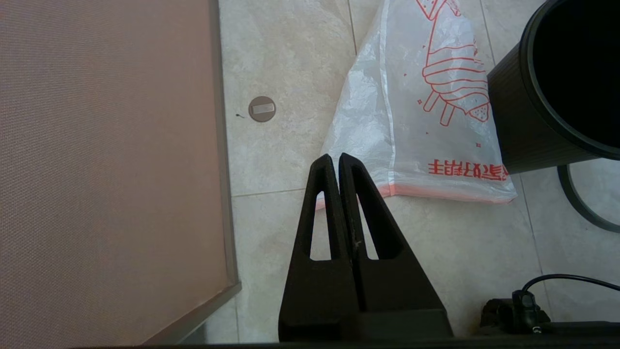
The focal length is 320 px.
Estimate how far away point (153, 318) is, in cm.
34.9
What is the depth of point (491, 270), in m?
0.626
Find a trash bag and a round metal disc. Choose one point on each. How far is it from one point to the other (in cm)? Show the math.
Trash bag: pixel (414, 125), depth ≈ 57.4 cm
Round metal disc: pixel (261, 109), depth ≈ 69.6 cm
Offset across the image ≈ 29.9 cm
Depth offset = 69.6 - 57.4 = 12.2 cm
Straight-line distance = √(offset across the image² + depth offset²) = √(29.9² + 12.2²) = 32.3 cm
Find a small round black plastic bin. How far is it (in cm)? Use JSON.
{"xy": [554, 92], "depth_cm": 61.9}
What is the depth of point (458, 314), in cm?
61.0
